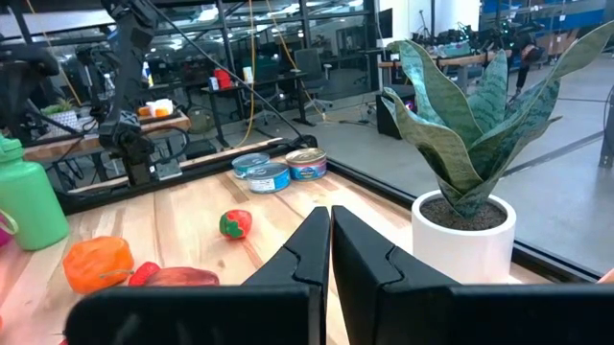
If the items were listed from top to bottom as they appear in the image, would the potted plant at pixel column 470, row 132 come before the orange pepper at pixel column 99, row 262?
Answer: Yes
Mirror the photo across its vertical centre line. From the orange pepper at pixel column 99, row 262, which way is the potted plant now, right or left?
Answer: Left
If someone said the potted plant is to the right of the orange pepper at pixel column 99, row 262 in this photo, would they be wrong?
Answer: No
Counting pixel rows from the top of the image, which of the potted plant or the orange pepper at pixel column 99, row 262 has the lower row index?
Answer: The potted plant
